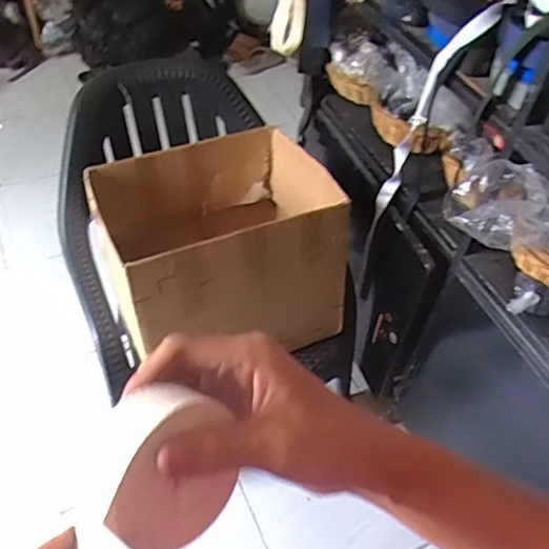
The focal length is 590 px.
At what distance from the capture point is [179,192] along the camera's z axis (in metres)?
1.250

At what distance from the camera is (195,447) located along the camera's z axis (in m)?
0.245

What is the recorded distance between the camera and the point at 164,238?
1.266 m

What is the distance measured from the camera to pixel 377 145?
116.2 cm

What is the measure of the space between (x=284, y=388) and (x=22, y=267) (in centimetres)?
160.8

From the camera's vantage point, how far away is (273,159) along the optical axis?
51.45 inches

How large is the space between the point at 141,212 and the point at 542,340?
2.574 feet

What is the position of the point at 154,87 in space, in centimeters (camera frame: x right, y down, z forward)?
(-26.1, -40.4, 127.0)

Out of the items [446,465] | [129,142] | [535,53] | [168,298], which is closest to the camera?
[446,465]

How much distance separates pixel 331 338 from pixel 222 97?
59.7 cm

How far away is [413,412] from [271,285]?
0.531 meters

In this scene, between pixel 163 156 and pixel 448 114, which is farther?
pixel 163 156

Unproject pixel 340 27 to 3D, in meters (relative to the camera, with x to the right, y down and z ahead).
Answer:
(0.125, -0.469, 1.115)

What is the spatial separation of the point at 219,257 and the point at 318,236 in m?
0.180

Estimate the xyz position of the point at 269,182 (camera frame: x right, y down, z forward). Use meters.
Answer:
(-0.011, -0.212, 1.347)

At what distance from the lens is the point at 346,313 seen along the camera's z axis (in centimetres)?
127.5

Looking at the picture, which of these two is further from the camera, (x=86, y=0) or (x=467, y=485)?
(x=86, y=0)

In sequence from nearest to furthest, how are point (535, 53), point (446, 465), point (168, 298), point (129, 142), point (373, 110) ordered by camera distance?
point (446, 465) < point (535, 53) < point (168, 298) < point (373, 110) < point (129, 142)

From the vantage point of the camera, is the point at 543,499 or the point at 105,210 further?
the point at 105,210

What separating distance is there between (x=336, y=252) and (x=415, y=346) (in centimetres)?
29.2

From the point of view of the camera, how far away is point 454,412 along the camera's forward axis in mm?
1299

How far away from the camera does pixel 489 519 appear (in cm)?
31.4

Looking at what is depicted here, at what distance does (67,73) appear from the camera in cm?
235.0
